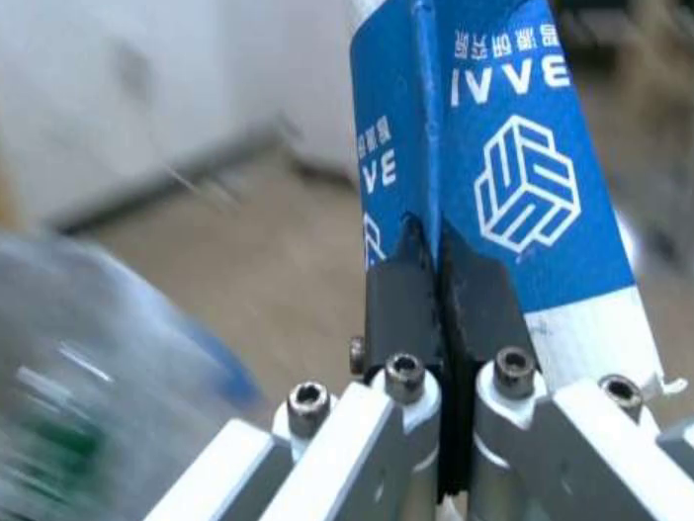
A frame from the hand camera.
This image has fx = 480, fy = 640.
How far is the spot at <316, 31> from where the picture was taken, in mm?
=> Approximately 1240 mm
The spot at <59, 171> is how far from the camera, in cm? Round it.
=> Approximately 119 cm
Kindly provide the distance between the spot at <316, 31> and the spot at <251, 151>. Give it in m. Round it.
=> Approximately 0.49 m
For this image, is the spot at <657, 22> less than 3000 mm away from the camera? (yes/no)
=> Yes
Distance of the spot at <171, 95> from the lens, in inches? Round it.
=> Approximately 54 in
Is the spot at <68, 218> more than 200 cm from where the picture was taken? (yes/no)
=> No
